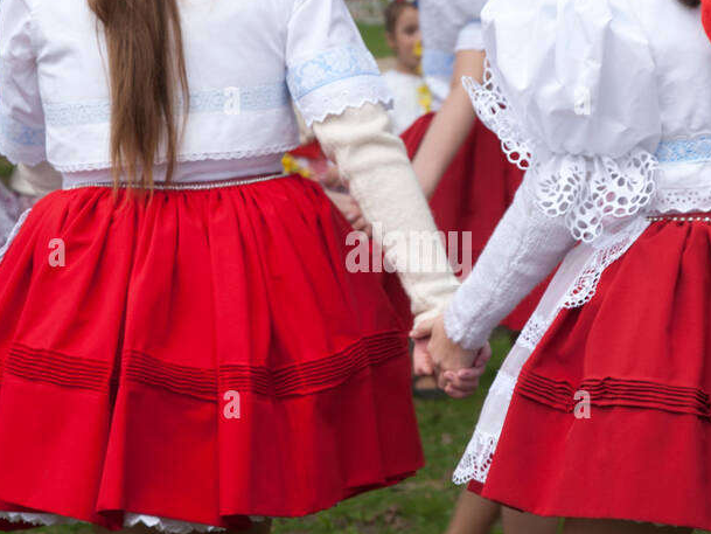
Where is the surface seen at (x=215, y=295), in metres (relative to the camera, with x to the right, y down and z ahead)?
(-0.23, 0.05, 2.66)

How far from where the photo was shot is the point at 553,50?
243 cm

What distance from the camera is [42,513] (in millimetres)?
2646

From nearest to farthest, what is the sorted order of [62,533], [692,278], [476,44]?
[692,278]
[476,44]
[62,533]

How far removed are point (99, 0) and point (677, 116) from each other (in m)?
0.97

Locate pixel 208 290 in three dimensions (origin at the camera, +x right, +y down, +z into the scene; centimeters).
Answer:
(-24, 4, 266)

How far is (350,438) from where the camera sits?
2765 mm

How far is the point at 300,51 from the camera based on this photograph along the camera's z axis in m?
2.76

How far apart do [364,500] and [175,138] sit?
10.2 ft

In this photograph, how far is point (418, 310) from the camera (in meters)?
2.76

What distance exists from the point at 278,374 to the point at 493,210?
1586 mm

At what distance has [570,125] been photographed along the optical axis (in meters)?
2.44

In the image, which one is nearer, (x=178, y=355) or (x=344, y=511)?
(x=178, y=355)

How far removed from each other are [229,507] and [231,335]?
28 cm

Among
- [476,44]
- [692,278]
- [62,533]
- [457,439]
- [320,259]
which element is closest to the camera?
[692,278]

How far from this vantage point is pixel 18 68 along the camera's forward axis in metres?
2.87

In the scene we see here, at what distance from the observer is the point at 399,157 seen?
9.11 feet

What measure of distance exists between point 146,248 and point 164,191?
5.4 inches

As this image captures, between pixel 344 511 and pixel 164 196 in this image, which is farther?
pixel 344 511

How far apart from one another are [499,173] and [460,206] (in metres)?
0.15

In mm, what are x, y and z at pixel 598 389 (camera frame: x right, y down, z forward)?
(354, 179, 2337)

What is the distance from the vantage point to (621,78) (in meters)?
2.41

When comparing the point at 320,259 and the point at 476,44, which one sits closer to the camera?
the point at 320,259
